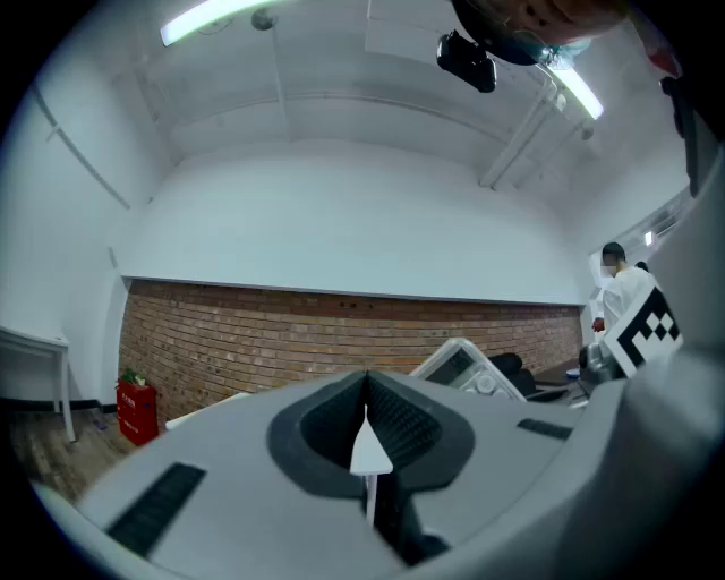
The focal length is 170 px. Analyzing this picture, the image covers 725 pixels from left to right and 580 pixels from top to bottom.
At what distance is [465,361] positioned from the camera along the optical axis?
6.05 inches

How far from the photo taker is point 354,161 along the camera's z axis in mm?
1362

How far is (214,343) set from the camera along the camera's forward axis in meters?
0.900

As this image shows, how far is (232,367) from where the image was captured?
87.3 cm

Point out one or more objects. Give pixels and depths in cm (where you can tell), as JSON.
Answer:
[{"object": "table", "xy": [210, 406]}, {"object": "calculator", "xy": [465, 367], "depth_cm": 15.2}]

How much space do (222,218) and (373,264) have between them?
1.205 meters

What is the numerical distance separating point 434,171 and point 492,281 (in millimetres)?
1210

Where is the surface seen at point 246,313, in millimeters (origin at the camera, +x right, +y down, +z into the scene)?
(-766, 164, 995)

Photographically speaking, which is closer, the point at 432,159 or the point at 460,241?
the point at 460,241

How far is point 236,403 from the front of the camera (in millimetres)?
58

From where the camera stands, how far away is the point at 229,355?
35.19 inches

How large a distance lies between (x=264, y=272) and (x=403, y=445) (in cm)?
109.2

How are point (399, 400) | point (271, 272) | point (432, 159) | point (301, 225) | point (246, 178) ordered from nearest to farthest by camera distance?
point (399, 400) < point (271, 272) < point (301, 225) < point (246, 178) < point (432, 159)

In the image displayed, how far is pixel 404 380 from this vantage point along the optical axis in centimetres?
9.3

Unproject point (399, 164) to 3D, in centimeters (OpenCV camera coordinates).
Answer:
(35.2, -119.4, 142.1)

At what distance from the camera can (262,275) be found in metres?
0.944

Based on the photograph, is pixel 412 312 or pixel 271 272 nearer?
pixel 271 272

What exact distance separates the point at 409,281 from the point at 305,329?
0.711 m
